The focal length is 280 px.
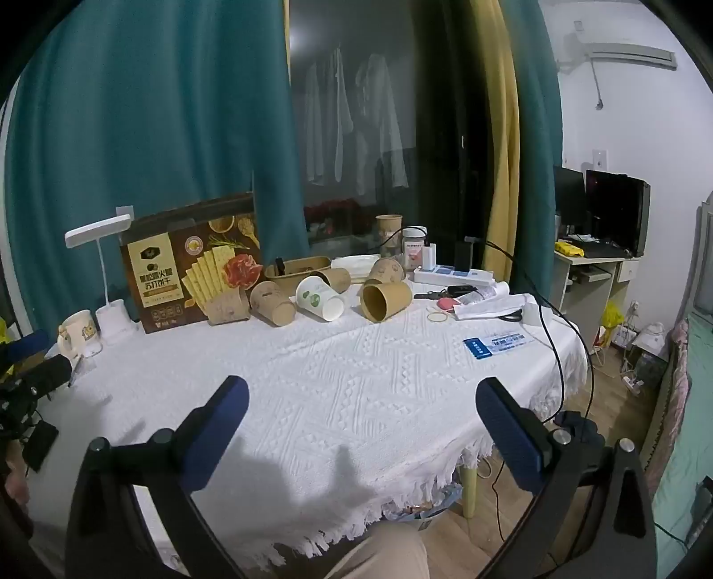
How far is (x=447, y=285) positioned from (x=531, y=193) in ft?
2.035

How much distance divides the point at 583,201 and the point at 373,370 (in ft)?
5.301

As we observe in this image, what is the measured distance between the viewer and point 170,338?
486 millimetres

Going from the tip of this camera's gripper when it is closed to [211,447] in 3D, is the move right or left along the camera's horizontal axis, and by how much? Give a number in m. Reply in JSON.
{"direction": "left", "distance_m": 0.049}

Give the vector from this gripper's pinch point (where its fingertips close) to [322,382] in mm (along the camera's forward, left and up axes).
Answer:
(235, 53, -80)

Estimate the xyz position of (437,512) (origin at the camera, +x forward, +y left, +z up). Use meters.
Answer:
(0.507, -0.193, -0.535)

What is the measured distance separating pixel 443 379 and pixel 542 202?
873 mm

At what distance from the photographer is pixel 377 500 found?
0.228 meters

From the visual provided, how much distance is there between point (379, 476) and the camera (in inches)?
8.96

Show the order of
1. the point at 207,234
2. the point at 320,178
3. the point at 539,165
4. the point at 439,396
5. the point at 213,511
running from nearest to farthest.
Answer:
the point at 213,511, the point at 439,396, the point at 207,234, the point at 539,165, the point at 320,178

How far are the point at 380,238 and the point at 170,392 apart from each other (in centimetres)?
63.4

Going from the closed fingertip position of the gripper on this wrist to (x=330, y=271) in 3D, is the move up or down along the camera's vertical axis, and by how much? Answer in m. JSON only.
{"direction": "up", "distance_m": 0.097}

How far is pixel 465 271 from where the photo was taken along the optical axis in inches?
24.72

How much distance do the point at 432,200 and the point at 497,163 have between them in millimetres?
421

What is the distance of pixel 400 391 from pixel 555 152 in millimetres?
1580

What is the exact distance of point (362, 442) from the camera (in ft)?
0.883

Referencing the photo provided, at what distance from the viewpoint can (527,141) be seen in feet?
2.509

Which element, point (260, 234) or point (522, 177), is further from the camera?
point (522, 177)

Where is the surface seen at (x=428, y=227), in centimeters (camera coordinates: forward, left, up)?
(128.7, -33.5, 34.7)

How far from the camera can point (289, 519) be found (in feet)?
0.601

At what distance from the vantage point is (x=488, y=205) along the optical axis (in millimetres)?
950

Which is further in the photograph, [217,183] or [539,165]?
[539,165]

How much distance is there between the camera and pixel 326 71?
971 mm

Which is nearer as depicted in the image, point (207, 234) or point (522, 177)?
point (207, 234)

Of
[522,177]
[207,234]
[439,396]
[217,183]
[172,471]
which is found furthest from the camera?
[522,177]

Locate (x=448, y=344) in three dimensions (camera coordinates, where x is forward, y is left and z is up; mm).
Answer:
(420, -143, -74)

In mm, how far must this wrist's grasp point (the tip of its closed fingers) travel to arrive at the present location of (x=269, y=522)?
194
